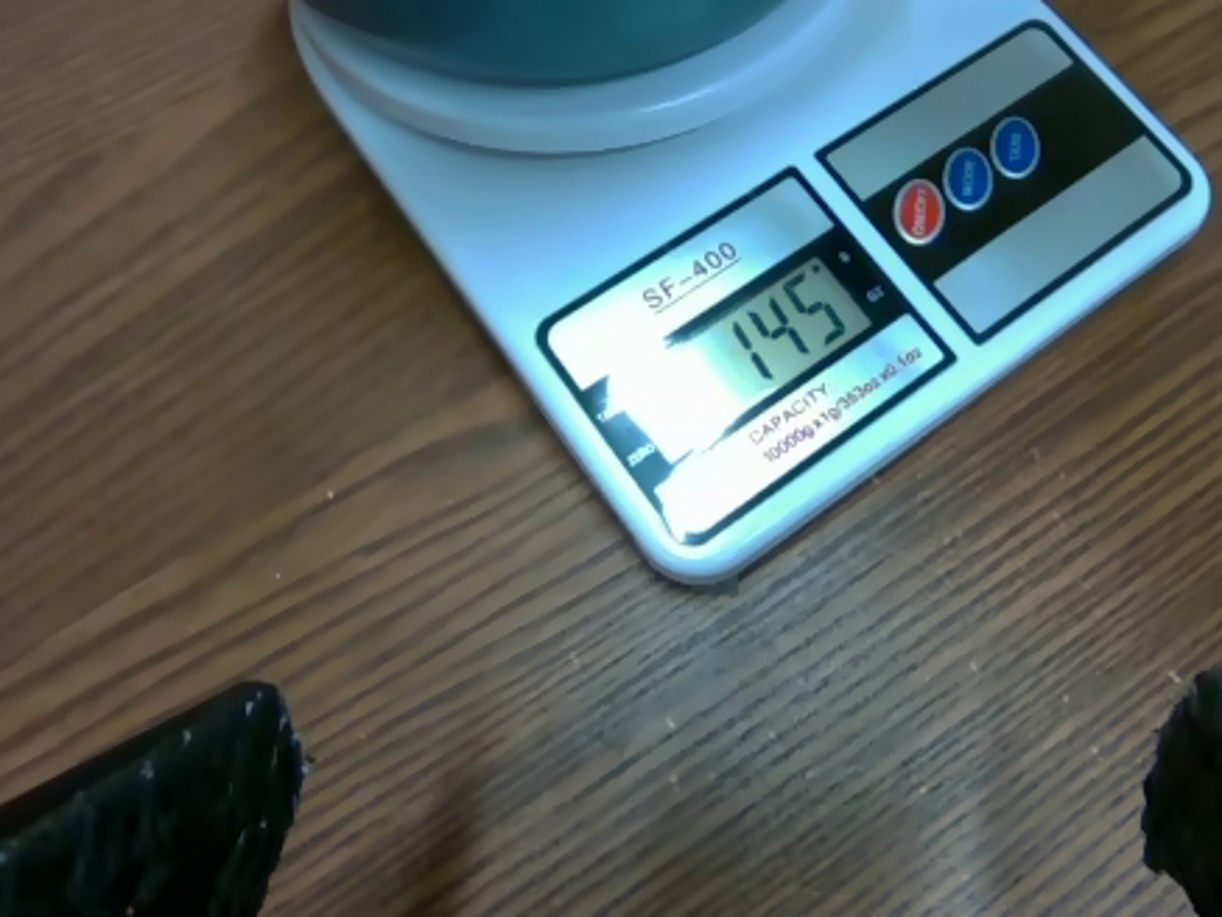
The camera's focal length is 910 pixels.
A gripper closing on the display @ (798, 320) needs an opening of about 1.9 cm.
The longest side of the display @ (798, 320) is approximately 3.2 cm.
